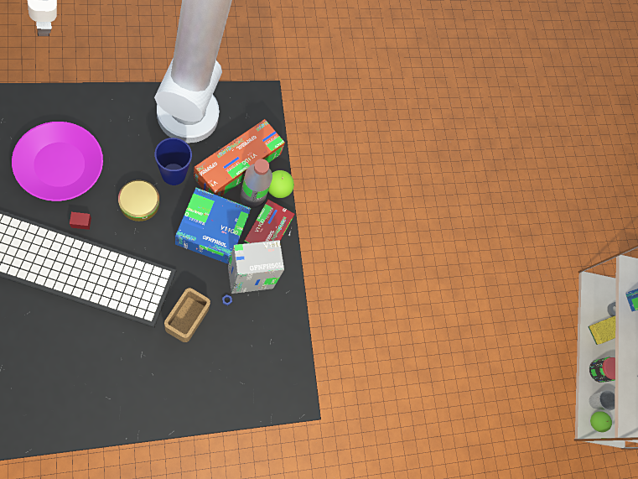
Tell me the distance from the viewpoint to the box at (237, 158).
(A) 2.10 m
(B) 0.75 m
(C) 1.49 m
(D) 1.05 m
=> C
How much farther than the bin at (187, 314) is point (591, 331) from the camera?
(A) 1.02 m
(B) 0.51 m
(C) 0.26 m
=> A
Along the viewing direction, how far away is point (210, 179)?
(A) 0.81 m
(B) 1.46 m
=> B
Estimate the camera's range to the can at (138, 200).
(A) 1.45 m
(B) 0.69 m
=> A
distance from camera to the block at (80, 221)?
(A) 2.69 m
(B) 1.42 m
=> B
